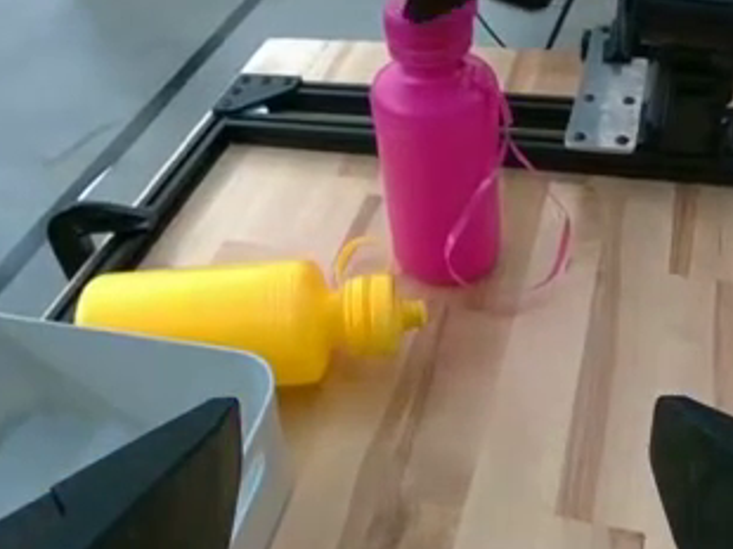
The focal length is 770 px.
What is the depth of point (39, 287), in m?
1.943
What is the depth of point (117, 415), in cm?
43.8
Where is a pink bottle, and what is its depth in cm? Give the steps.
Location: (436, 93)
Edge pixels: (377, 139), (500, 139)
Span in the image = 500 - 377 = 123 px
Real span ~ 7.0 cm
Depth = focal length * real span / span in the image = 770 * 7.0 / 123 = 43.8 cm
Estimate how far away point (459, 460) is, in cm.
40.6
